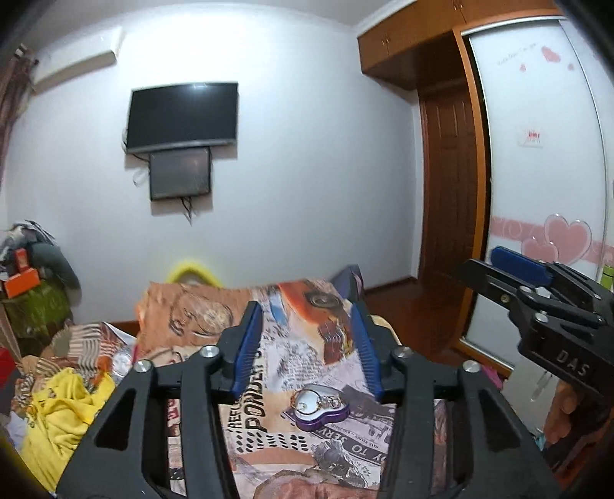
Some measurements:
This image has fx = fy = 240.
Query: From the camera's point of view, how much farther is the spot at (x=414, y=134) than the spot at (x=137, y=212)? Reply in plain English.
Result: About 82.6cm.
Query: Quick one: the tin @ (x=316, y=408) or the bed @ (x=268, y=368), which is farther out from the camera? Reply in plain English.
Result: The farther one is the bed.
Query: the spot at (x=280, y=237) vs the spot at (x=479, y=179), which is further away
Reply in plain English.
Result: The spot at (x=280, y=237) sits farther back.
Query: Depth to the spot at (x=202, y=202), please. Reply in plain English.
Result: I'd estimate 137.9cm.
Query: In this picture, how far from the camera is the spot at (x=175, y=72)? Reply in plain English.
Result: It's 106.8cm away.
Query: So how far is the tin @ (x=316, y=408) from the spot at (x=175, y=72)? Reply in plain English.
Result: roughly 186.9cm
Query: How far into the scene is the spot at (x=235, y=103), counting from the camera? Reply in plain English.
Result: Estimated at 126.1cm.
